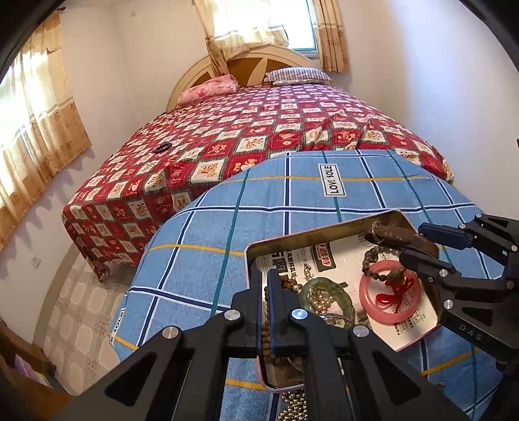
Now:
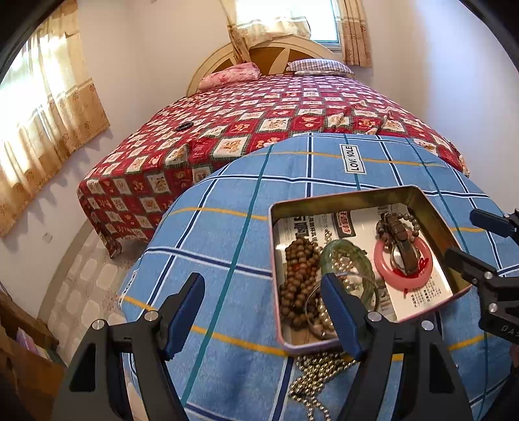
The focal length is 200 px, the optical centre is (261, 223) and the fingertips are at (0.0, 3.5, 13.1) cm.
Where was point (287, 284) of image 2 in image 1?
[268, 324]
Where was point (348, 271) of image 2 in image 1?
[328, 307]
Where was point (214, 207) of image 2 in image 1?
[193, 243]
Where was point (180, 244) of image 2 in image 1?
[162, 285]
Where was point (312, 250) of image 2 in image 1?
[291, 289]
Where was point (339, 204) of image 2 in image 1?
[318, 236]
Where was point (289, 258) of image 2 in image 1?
[268, 298]
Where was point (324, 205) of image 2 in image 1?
[303, 238]
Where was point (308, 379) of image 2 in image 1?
[294, 411]
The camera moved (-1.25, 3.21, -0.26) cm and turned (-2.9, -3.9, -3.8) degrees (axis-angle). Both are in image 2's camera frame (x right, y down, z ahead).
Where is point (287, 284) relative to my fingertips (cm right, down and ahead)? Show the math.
In image 1: (268, 324)
Lens distortion: too large to triangulate
Depth by eye ≈ 17.1 cm
Right of the camera ≈ 2.3 cm
Down from the camera ≈ 5.4 cm
From the fingertips = (right, down, depth) - fingertips = (2.3, 5.4, 17.1) - (0.0, 3.5, 13.1) = (2.3, 1.9, 4.0) cm
If I closed now, would that point be between the fingertips? no
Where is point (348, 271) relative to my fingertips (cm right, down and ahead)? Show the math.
In image 1: (328, 307)
Lens distortion: too large to triangulate
Depth by eye ≈ 16.9 cm
Right of the camera ≈ 8.1 cm
Down from the camera ≈ 4.5 cm
From the fingertips = (right, down, depth) - fingertips = (8.1, 4.5, 16.9) - (0.0, 3.5, 13.1) = (8.1, 1.0, 3.8) cm
If I closed now, would that point be between the fingertips? no
